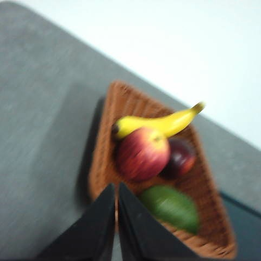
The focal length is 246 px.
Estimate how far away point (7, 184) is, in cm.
26.9
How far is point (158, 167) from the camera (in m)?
0.342
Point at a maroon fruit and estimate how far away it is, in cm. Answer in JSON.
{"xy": [181, 158], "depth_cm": 38.4}
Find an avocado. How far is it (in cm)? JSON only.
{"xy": [172, 206], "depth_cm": 28.7}
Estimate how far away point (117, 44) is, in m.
0.711
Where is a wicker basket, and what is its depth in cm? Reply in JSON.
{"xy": [102, 147], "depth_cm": 29.8}
